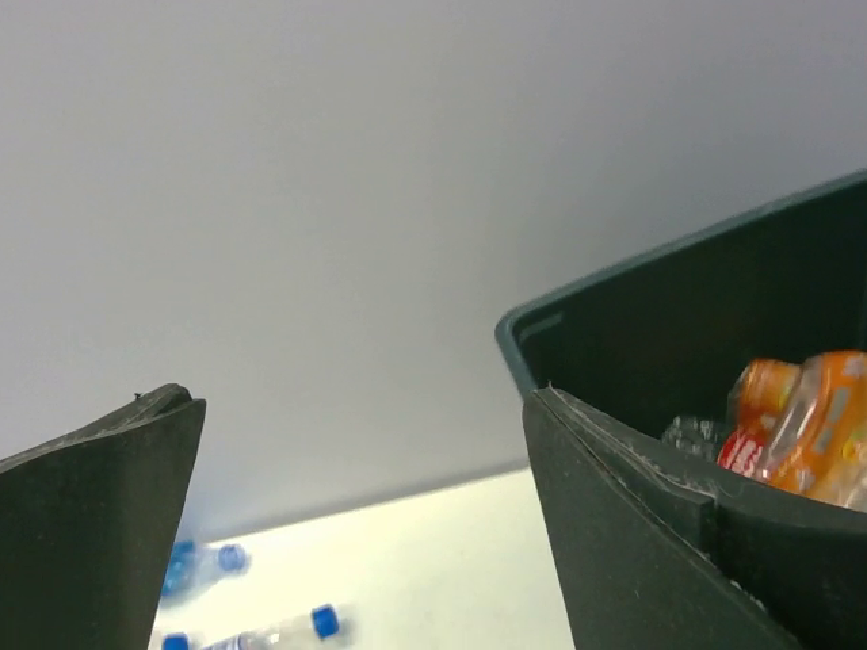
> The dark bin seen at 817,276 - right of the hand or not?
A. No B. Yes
B. Yes
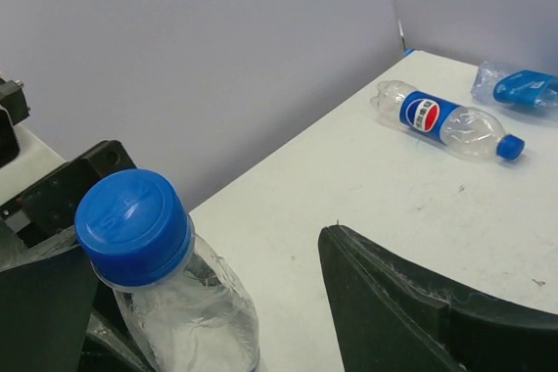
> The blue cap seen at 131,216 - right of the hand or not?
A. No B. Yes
A. No
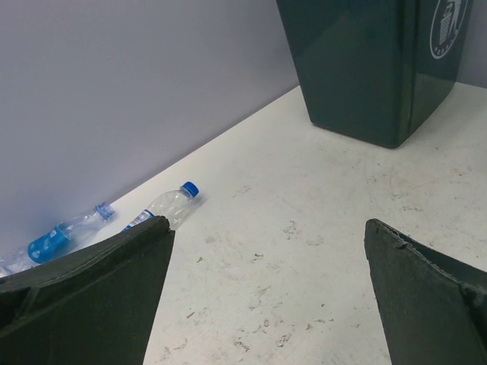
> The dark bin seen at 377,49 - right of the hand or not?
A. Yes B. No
A. Yes
